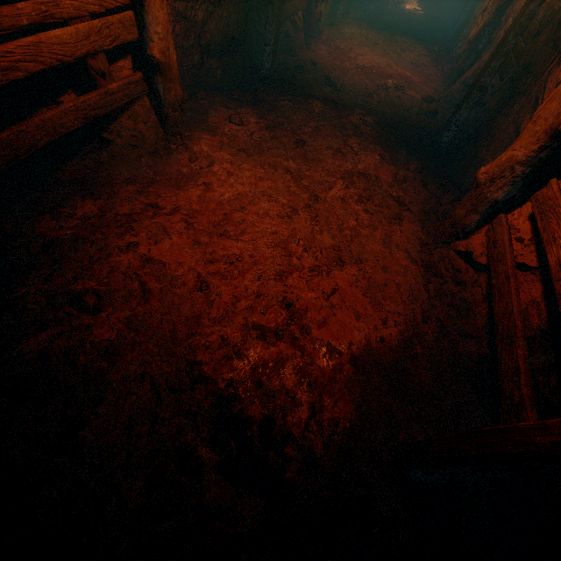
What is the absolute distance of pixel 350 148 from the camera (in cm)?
497

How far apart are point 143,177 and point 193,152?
33.4 inches

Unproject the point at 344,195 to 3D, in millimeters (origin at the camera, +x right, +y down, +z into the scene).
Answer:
(1011, -1341, 4402)

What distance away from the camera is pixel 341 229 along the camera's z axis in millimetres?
3973

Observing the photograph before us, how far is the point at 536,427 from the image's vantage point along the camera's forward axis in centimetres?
143

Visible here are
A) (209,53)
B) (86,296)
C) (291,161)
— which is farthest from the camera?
(209,53)

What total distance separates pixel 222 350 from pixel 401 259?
2615 millimetres

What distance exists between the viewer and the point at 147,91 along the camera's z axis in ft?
11.7

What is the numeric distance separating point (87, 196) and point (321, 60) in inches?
285

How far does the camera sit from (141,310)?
274 cm

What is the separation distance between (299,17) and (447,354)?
28.1 feet

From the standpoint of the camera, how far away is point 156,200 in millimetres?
3689

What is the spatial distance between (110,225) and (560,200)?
14.2 ft

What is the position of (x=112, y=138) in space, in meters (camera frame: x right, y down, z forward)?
(-2.16, -1.83, 3.60)

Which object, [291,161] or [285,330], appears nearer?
[285,330]

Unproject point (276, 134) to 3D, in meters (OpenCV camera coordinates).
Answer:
(-0.07, -2.60, 5.00)

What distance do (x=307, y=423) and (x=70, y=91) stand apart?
13.8 feet

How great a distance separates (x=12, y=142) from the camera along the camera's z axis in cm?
244

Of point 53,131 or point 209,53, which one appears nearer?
point 53,131

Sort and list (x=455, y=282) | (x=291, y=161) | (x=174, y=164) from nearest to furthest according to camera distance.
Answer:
(x=455, y=282) < (x=174, y=164) < (x=291, y=161)

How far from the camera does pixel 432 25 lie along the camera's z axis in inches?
485

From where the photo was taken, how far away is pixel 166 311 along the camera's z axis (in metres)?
2.80

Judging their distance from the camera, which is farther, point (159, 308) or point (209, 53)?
point (209, 53)
